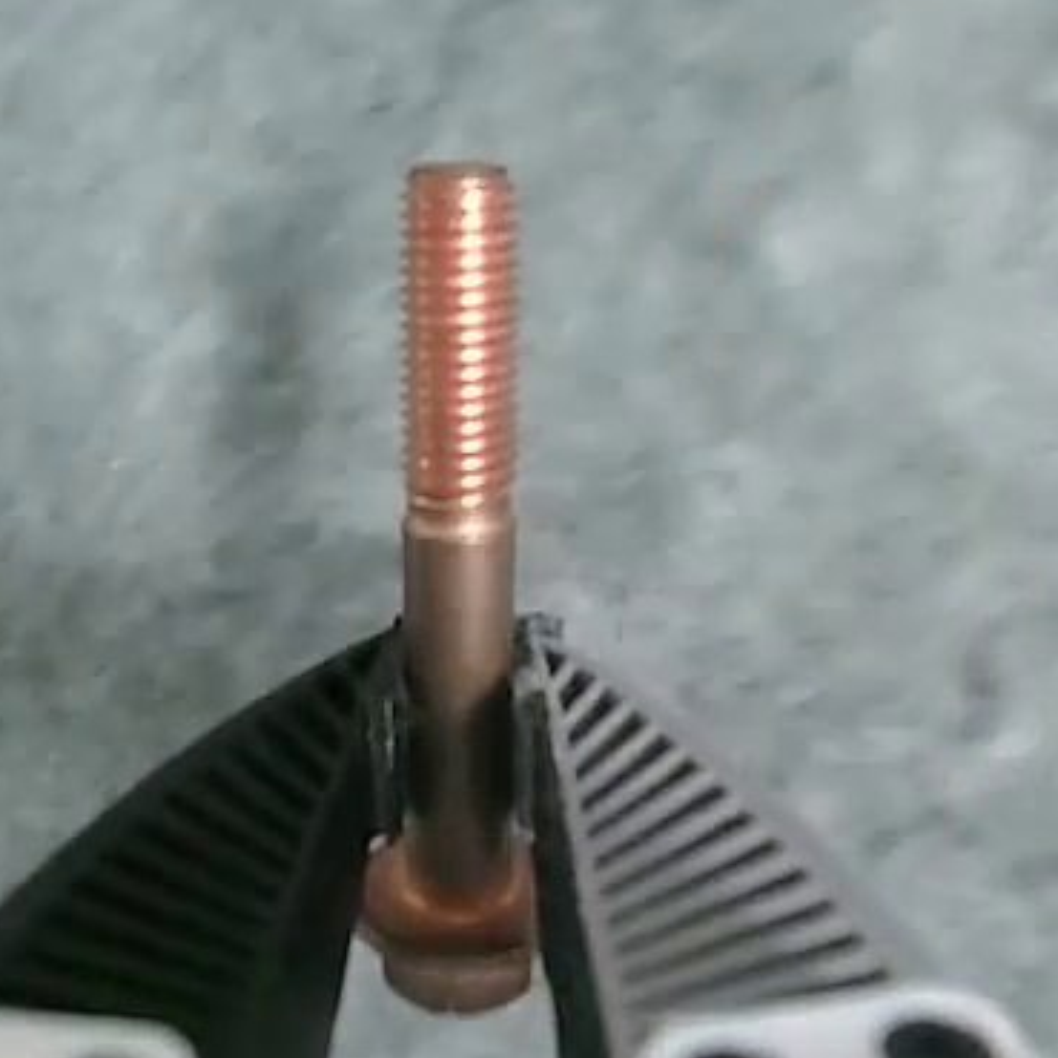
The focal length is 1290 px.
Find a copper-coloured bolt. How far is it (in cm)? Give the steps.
Pixel: (448, 890)
Endpoints: (448, 164), (448, 1007)
Size in pixels = 1007 - 164 = 843 px
True size ≈ 7.8 cm
Depth = focal length · true size / size in pixels = 1290 · 7.8 / 843 = 11.9 cm
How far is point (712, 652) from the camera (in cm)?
16.7
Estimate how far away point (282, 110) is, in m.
0.157
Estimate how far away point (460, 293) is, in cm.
11.1
